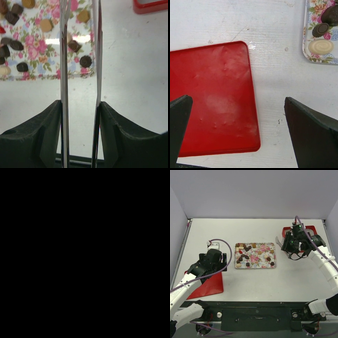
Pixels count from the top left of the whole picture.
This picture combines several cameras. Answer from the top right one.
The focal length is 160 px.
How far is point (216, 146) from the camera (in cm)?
30.6
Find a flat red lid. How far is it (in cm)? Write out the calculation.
Position in the image: (198, 94)
Opposite edges: (181, 49), (197, 155)
Apparent span = √((197 − 181)² + (155 − 49)²) = 107 px
Actual span ≈ 20.7 cm
Distance from the camera = focal length × actual span / apparent span = 160 × 20.7 / 107 = 31.0 cm
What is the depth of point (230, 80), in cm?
29.3
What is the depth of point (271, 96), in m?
0.289
